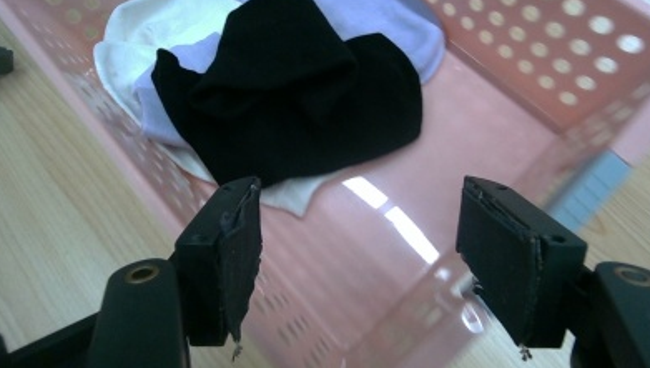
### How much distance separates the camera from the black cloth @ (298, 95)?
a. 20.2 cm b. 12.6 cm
a

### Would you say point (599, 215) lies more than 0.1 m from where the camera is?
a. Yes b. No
a

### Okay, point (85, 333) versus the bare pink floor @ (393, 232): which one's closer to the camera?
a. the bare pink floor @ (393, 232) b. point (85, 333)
b

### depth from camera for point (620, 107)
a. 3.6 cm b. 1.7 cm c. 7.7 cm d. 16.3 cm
d

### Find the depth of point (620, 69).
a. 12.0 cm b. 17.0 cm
b

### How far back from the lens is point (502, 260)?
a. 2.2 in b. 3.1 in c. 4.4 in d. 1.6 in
b

